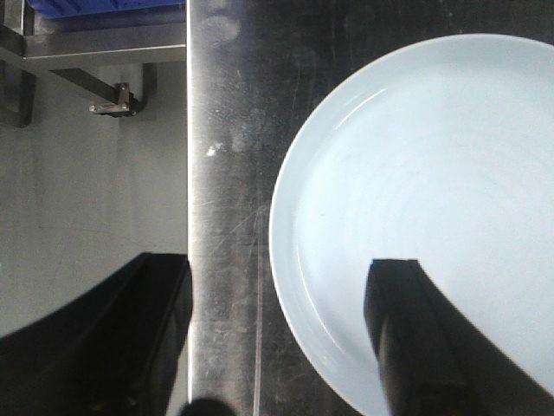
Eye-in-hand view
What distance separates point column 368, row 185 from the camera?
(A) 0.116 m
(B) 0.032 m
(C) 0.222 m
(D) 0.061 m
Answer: (C) 0.222 m
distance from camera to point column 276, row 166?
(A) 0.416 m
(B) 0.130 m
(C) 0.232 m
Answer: (C) 0.232 m
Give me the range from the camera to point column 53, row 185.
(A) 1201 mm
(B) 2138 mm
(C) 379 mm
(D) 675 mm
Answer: (A) 1201 mm
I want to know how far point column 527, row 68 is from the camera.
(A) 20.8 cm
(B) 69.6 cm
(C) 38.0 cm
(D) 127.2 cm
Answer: (A) 20.8 cm
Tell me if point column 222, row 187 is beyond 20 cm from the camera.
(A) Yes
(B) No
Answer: (A) Yes
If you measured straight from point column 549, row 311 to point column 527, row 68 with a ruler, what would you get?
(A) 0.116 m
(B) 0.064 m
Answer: (A) 0.116 m
